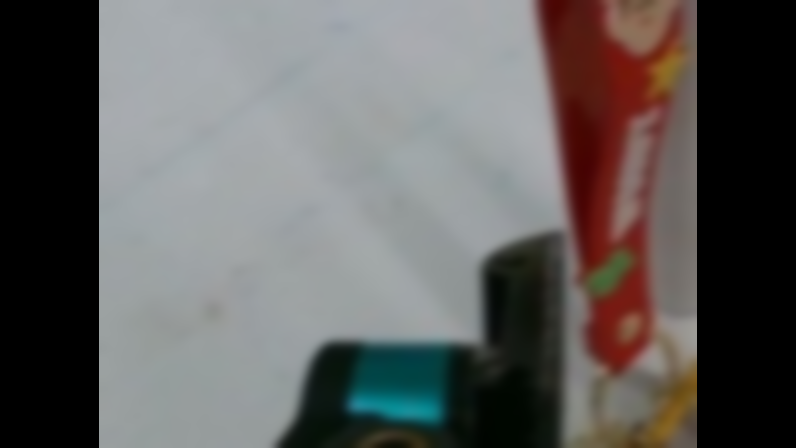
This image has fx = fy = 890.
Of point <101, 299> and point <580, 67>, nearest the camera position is point <580, 67>.
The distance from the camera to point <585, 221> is 0.159 m.
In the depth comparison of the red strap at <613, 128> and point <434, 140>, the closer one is the red strap at <613, 128>.
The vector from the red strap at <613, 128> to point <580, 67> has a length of 0.012 m.
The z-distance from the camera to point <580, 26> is 0.129 m.
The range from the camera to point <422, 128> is 0.301 m.
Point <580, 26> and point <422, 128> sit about 0.173 m from each other.
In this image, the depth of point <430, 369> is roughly 0.083 m.
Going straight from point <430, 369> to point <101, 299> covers 0.233 m.
